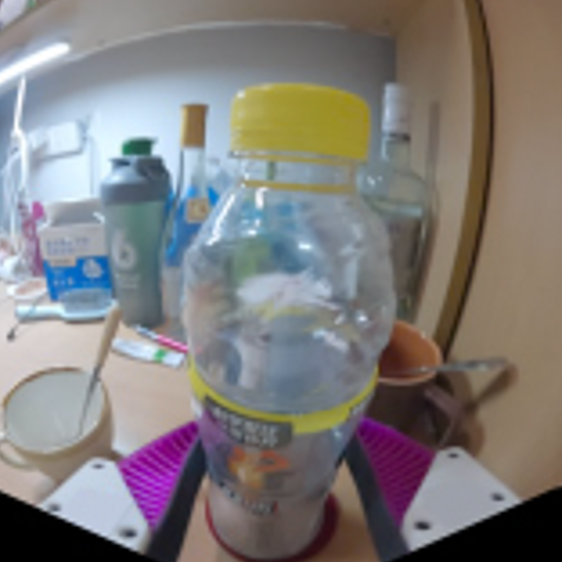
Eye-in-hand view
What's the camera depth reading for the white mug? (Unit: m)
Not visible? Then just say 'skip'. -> Approx. 0.179m.
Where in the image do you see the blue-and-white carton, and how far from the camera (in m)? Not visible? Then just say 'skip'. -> (x=77, y=261), 0.432m
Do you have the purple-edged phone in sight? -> Nope.
